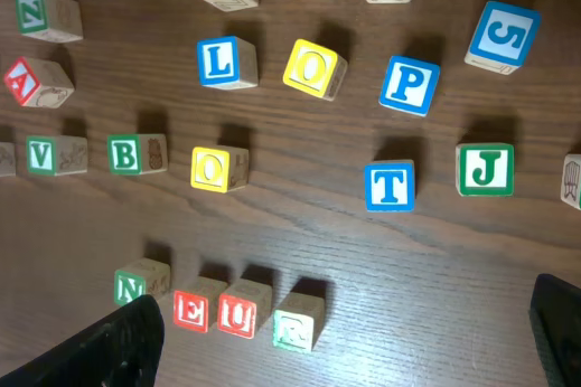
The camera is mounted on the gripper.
1. Which is closer to the camera if you compare the yellow cube at column 317, row 68 and the red-lettered cube at column 197, row 298?
The yellow cube.
2. Is the red-lettered cube at column 197, row 298's width under 0.9 inches?
No.
3. distance from camera to the small wooden cube at column 142, row 279? Round it.
~11 inches.
4. how far away is the yellow block at column 209, row 159 from the camera in this shot
Round it.
~10 inches.
